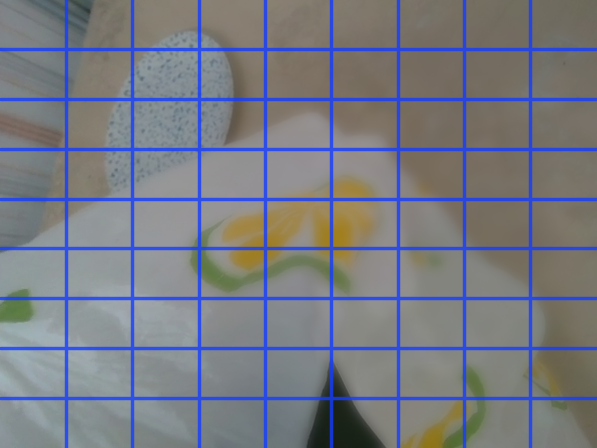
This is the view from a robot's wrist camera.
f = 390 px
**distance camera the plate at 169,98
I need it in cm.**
52

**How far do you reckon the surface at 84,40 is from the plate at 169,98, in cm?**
32

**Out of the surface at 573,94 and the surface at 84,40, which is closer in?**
surface at 573,94

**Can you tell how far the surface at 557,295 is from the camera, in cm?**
27

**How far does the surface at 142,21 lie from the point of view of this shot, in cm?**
60

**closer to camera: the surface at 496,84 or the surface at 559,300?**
surface at 559,300

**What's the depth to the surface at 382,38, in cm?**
37

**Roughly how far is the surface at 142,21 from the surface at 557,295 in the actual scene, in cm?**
65

